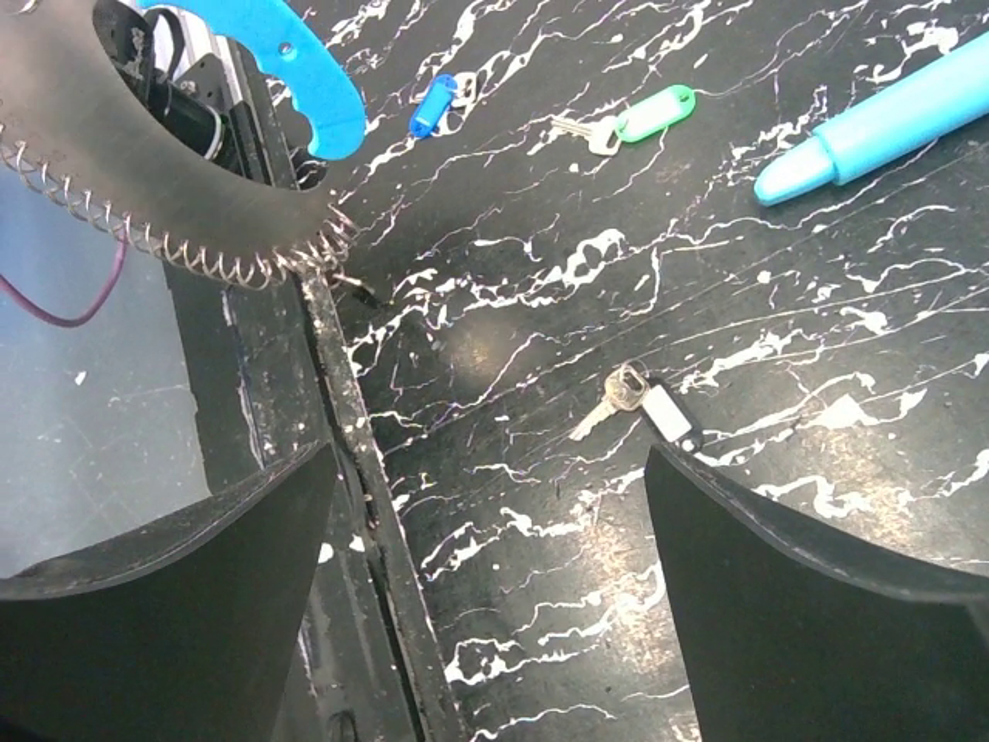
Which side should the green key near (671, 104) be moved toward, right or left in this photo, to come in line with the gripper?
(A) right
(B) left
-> (B)
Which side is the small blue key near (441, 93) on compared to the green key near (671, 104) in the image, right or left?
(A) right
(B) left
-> (B)
